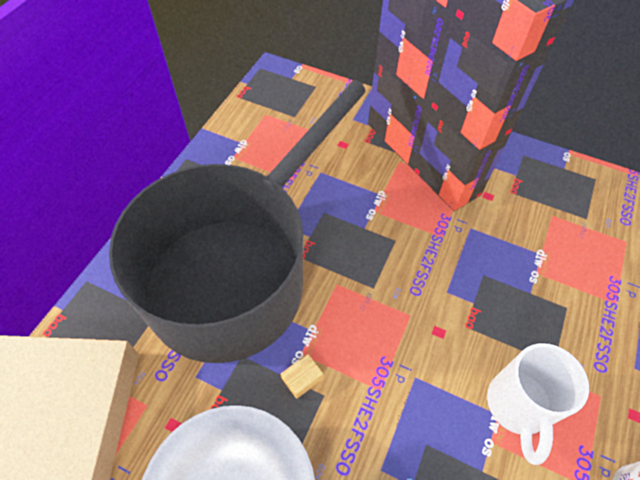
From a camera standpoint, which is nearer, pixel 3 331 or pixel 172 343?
pixel 172 343

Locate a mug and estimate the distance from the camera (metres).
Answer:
(545, 387), 0.539 metres

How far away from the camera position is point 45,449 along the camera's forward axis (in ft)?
1.538

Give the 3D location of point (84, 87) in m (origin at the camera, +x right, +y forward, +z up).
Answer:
(-0.399, 0.834, 0.258)

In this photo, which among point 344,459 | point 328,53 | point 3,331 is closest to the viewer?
point 344,459

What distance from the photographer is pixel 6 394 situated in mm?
496

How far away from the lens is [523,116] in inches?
65.13

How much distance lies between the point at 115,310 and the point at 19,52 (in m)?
0.410

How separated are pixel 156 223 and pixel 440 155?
0.366m

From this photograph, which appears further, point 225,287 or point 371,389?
point 225,287

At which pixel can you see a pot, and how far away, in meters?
(219, 251), 0.633 meters

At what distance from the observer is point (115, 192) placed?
1.013 metres

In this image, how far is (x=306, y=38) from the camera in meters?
1.864

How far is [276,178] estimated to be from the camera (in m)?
0.556

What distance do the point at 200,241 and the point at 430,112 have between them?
1.100 feet

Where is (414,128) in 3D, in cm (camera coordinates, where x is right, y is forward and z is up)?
(12.6, 66.0, 14.9)

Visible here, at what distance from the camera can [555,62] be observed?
180.3 centimetres

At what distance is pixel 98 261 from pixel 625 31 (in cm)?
211.3

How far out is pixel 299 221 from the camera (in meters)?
0.525
